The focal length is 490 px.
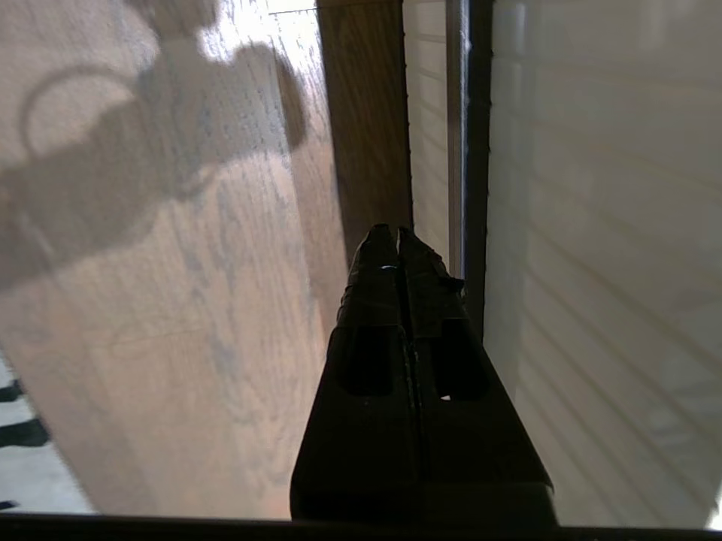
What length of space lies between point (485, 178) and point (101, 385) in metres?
0.52

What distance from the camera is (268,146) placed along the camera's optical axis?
47.6 cm

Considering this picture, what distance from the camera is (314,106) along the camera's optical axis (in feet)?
1.53

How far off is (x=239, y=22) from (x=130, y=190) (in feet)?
0.62

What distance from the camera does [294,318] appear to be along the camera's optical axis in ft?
1.87

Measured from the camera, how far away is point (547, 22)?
163 millimetres

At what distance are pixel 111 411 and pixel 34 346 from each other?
0.12 metres

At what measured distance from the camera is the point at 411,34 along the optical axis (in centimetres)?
32.5

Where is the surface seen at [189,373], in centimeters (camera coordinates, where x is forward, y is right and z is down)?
(57.6, -20.6, 12.4)

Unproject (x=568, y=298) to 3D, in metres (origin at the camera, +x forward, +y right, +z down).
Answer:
(0.187, 0.079, 0.011)

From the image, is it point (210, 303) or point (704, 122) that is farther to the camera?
point (210, 303)

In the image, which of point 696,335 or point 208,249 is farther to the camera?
point 208,249

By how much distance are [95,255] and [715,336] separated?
51.6 centimetres

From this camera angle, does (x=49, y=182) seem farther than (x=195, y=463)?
No

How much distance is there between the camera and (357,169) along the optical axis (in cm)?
50.3

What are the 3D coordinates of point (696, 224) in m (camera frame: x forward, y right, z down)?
(0.121, 0.083, -0.011)

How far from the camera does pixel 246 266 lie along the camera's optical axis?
0.53 meters

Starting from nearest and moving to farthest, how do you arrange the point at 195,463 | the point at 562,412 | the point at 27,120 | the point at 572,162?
the point at 572,162, the point at 562,412, the point at 27,120, the point at 195,463

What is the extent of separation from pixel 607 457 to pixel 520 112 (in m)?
0.14

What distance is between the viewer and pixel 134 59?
420mm

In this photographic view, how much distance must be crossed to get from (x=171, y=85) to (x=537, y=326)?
38.4 cm

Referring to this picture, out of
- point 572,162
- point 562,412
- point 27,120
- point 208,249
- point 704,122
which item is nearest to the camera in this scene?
point 704,122

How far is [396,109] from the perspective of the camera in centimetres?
48.2
